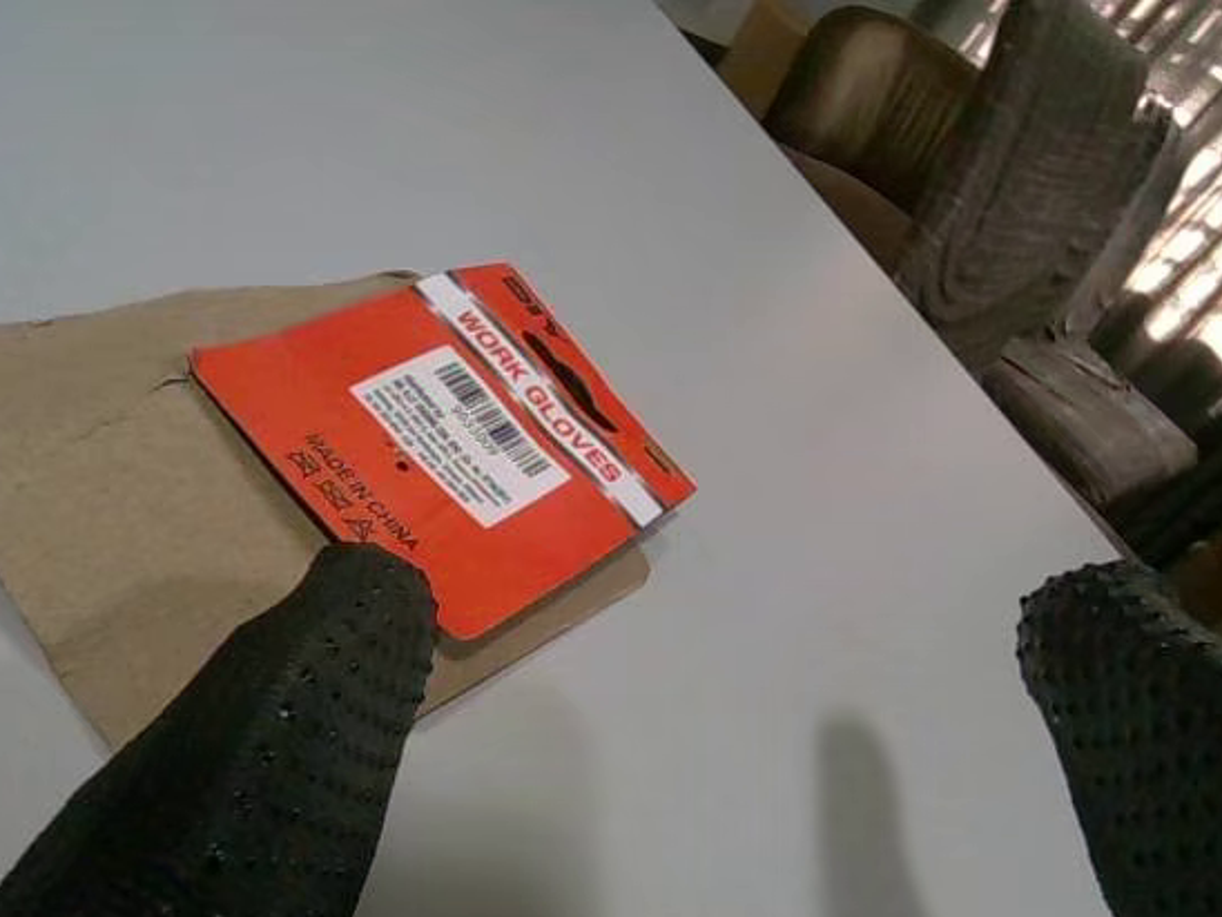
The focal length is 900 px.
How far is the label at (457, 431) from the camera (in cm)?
16.1
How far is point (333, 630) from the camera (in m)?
0.073
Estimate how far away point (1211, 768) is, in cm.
6.9
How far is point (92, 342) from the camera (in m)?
0.129
